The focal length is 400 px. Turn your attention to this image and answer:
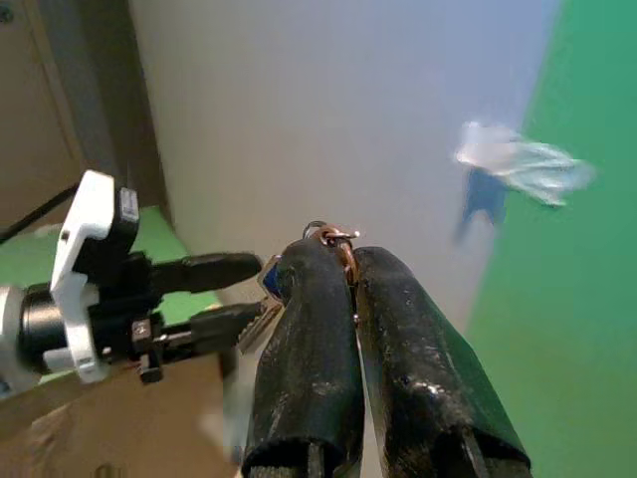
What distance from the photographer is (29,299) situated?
215mm

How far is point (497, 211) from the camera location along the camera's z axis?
23.4 centimetres

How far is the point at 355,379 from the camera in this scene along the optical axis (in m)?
0.06

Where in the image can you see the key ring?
(333,237)

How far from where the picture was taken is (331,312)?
0.07 metres

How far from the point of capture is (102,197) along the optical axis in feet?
0.62

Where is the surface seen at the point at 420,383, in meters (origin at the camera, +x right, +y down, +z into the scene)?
(0.015, 0.021, 0.057)

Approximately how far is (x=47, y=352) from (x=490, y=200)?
0.26 meters

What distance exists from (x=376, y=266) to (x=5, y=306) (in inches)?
8.23

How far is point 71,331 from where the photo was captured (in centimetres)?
20.5

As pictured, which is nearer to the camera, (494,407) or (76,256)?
(494,407)

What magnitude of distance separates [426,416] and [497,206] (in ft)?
0.66

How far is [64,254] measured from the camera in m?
0.19

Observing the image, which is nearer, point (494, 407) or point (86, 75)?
point (494, 407)

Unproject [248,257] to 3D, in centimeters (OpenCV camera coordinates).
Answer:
(-4.9, 1.6, 28.1)

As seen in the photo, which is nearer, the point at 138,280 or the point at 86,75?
the point at 138,280

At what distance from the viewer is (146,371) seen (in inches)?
8.57
